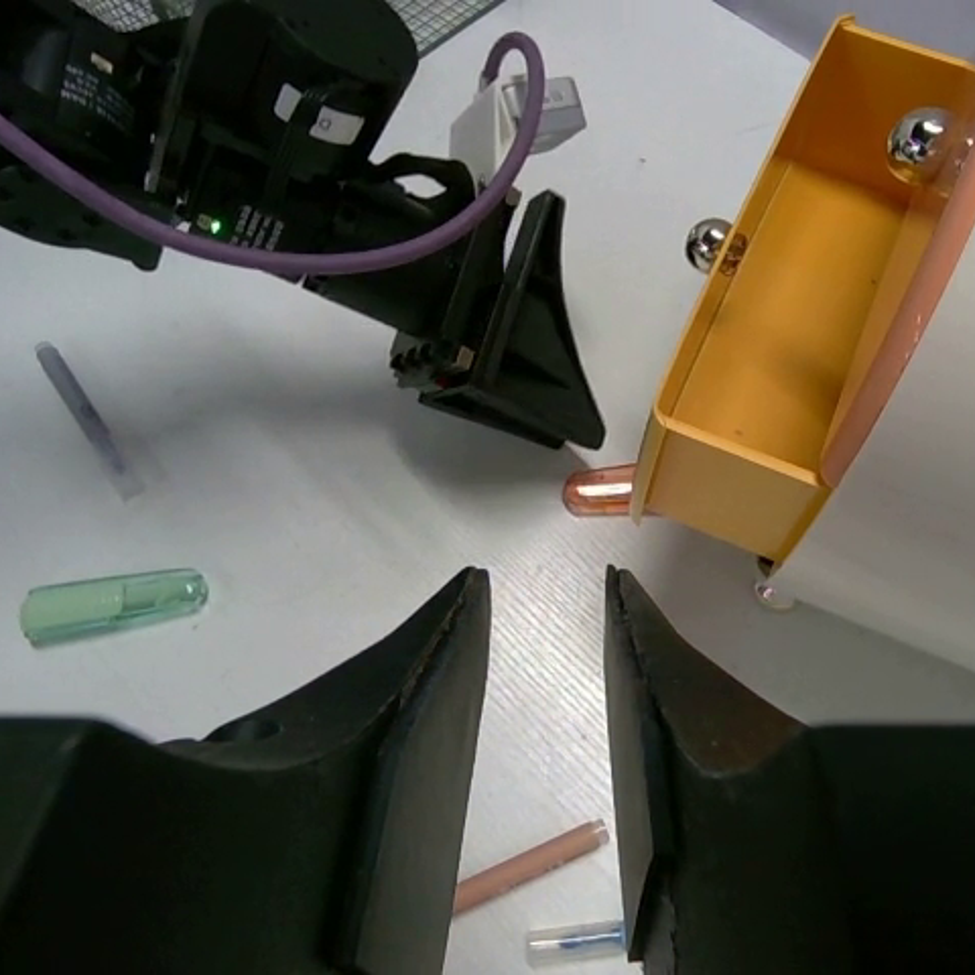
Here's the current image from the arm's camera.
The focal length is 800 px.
The green tube seen at (72, 610) is roughly 2.7 cm across.
The distance from the drawer seen at (829, 238) to the green tube seen at (72, 610) is 40.3 cm.
The real-world length of the green tube seen at (72, 610) comes to approximately 8.6 cm.
The range from the camera to the green tube seen at (72, 610) is 38.5 cm.
